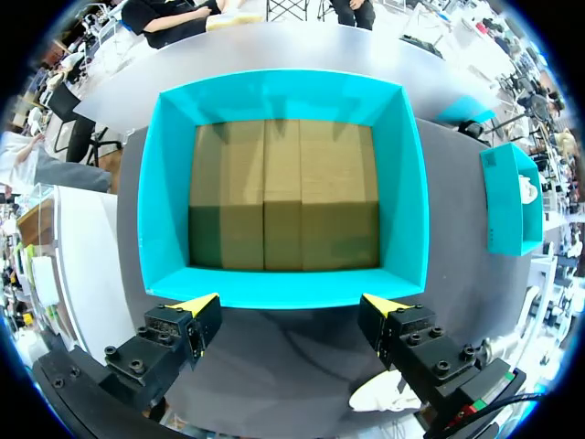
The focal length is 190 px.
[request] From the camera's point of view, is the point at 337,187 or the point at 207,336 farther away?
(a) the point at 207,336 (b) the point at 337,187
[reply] b
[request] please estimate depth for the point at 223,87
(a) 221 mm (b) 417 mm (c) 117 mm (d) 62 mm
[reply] a
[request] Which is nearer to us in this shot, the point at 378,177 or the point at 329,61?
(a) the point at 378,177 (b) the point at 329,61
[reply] a
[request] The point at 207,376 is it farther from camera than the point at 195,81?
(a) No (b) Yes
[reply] b
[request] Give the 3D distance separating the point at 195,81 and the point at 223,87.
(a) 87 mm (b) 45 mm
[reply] b
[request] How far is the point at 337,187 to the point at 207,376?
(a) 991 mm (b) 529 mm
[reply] b
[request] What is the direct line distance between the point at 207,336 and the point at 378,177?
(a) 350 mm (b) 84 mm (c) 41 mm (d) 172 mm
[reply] a
